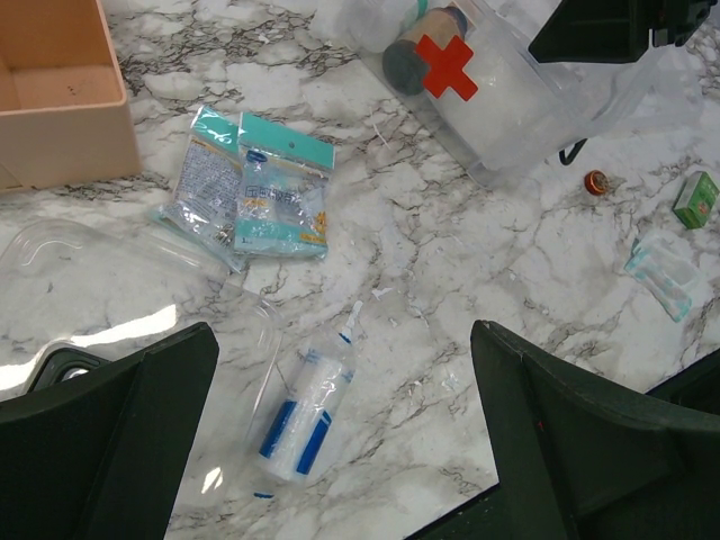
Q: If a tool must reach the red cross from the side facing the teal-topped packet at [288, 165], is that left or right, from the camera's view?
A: left
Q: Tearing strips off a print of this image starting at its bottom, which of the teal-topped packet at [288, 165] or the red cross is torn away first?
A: the teal-topped packet
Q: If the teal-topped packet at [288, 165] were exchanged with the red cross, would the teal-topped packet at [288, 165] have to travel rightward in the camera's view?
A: yes
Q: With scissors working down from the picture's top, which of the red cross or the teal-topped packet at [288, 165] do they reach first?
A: the red cross
